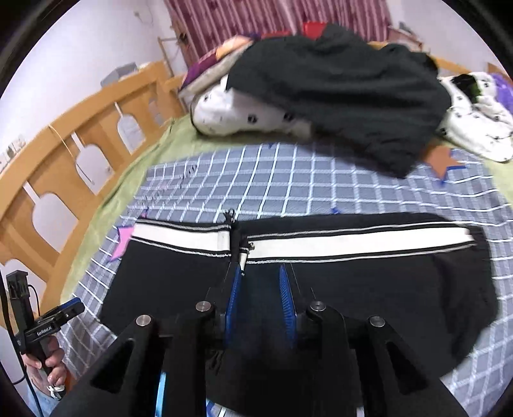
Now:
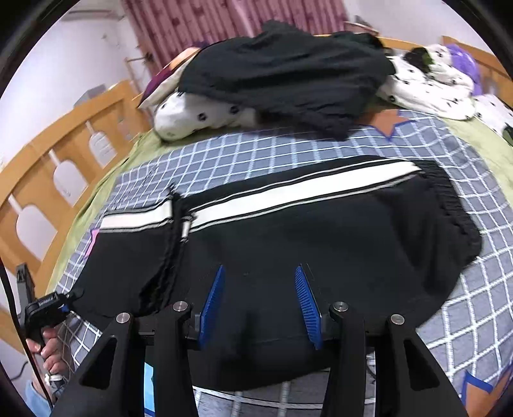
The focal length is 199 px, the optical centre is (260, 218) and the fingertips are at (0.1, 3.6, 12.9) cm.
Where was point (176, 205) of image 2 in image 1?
[234, 235]
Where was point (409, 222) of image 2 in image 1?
[453, 291]
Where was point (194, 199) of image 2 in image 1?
[253, 228]
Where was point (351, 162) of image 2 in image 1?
[416, 220]
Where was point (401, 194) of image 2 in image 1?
[452, 262]
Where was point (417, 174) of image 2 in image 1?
[470, 245]
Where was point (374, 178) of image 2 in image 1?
[434, 241]
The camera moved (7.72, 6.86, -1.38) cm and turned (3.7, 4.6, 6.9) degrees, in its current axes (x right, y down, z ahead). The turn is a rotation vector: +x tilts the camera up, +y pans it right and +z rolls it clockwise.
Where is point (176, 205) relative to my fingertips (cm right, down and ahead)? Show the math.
Same point in image 1: (234, 235)
Lens distortion: small
With the camera's turn undone = (234, 235) rotated by (-3.7, -4.6, -6.9) degrees = (220, 252)
Disparity in y = 252 - 205 = 47 px
Pixels from centre = 252 - 218 = 34 px
Depth = (focal length × move down - pixels from centre × move ahead) / disparity = (199 × 6.86 - 34 × (-1.38)) / 47 = (1365.14 - (-46.92)) / 47 = 1412.06 / 47 = 30.0 cm
Right of the camera ≈ -13.5 cm
Down from the camera ≈ -2.2 cm
Offset = (right, down, depth) - fingertips = (-13.5, -2.2, 30.0) - (0.1, 3.6, 12.9) = (-13.6, -5.8, 17.1) cm
Is that point where the fingertips would close? no
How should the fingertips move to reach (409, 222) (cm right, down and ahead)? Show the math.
Same point in image 1: (453, 291)
Lens distortion: too large to triangulate
Depth by eye ≈ 17.3 cm
Right of the camera ≈ 16.5 cm
Down from the camera ≈ 0.5 cm
Offset = (right, down, depth) - fingertips = (16.5, 0.5, 17.3) - (0.1, 3.6, 12.9) = (16.4, -3.1, 4.4) cm
Is that point where the fingertips would close? no
